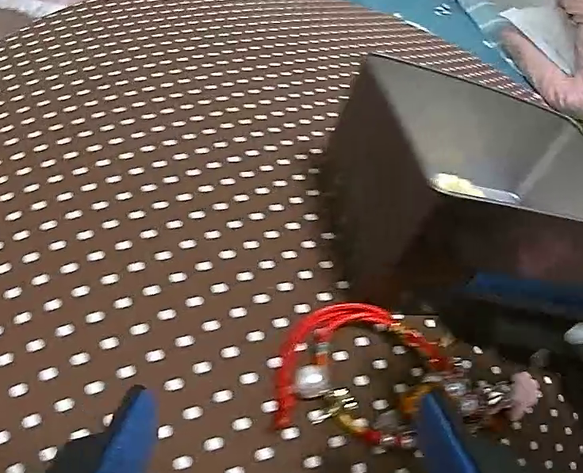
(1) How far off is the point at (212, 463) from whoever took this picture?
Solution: 5.4 inches
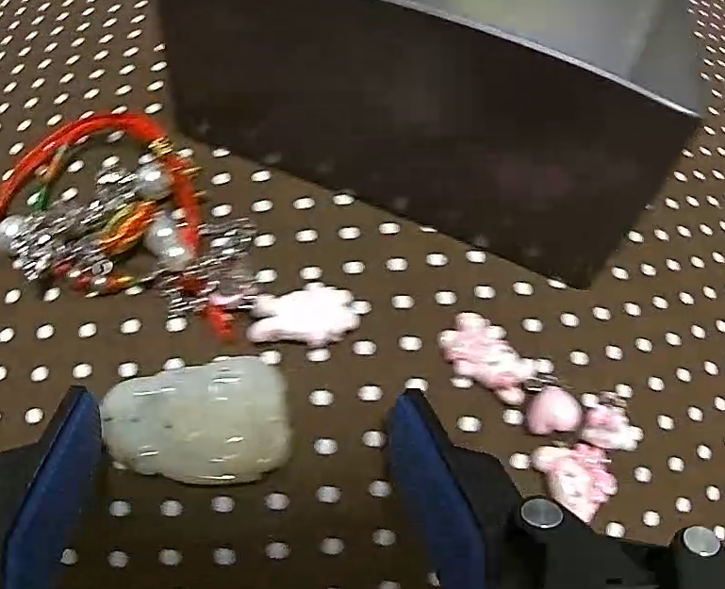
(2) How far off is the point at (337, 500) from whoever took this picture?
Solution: 5.0 inches
